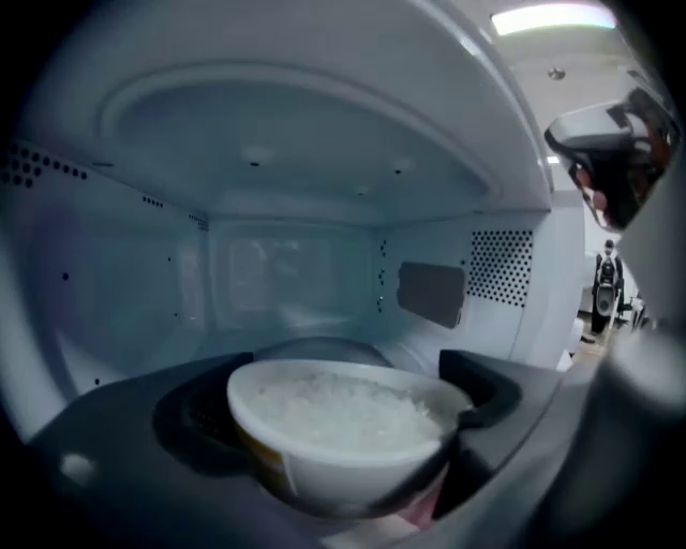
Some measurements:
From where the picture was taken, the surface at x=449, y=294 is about 6.2 inches away.
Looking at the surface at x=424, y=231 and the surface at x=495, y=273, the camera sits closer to the surface at x=495, y=273.
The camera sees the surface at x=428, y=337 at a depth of 7.2 inches.
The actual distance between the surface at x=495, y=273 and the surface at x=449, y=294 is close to 2.1 inches.
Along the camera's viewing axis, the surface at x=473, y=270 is 5.2 inches out.
